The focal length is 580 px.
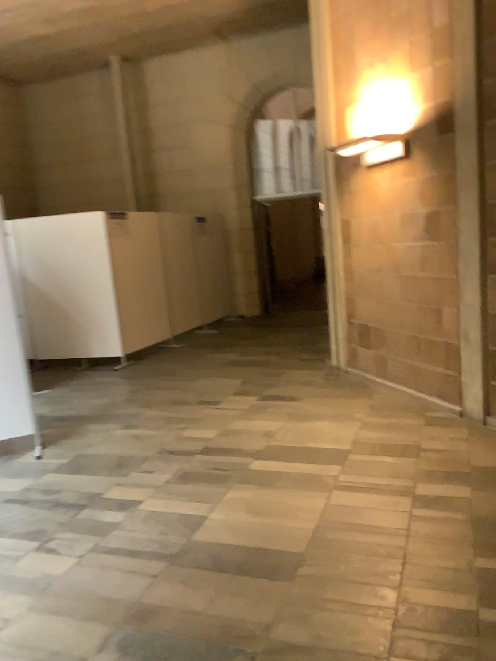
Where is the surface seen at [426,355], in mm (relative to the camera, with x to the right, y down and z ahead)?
(1440, 205, 4675)

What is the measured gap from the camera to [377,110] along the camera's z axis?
15.4 feet

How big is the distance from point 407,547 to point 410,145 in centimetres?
307

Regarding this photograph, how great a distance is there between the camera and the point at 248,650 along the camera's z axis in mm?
2115

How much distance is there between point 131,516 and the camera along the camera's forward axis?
3.21 metres

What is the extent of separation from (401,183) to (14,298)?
3.15 m

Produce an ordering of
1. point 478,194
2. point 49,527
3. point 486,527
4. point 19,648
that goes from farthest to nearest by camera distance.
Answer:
point 478,194 → point 49,527 → point 486,527 → point 19,648

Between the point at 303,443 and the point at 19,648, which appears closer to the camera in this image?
the point at 19,648

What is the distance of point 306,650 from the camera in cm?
209

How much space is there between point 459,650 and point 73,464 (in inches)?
110

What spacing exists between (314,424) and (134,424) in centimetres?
148

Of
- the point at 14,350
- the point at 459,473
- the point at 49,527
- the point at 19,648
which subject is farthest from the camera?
the point at 14,350

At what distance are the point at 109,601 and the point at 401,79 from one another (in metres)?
4.07

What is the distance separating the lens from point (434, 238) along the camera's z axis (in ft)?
14.4

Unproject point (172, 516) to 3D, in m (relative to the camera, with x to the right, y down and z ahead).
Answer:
(-0.41, 1.02, 3.17)

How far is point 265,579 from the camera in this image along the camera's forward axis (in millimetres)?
2541

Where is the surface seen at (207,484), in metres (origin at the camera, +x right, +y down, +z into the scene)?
(-0.25, 0.94, 3.55)

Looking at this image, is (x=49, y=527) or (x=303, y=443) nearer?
(x=49, y=527)

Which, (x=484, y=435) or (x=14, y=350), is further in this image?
(x=14, y=350)

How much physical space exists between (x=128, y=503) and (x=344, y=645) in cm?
165

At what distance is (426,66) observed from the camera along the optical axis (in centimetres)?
424

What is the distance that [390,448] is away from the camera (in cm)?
389

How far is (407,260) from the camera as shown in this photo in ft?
15.5
